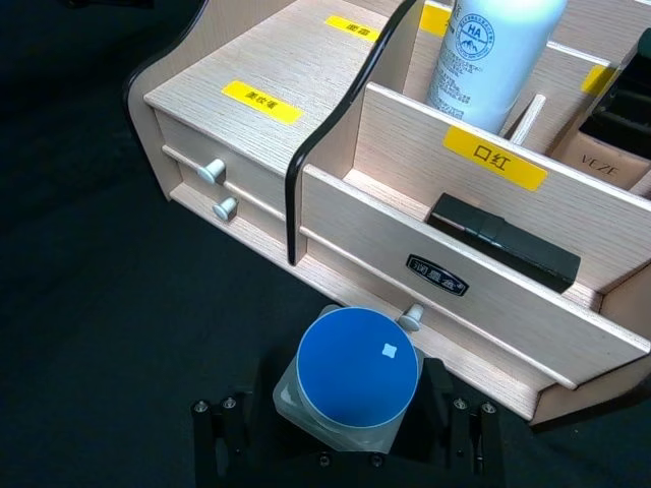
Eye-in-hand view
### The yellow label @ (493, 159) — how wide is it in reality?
0.5 inches

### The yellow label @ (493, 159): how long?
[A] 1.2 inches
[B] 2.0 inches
B

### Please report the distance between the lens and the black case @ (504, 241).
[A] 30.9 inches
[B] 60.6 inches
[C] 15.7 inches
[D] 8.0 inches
D

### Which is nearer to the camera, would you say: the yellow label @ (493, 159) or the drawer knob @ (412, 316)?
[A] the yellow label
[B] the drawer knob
A

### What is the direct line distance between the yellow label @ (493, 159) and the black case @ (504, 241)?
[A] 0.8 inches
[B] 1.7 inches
B

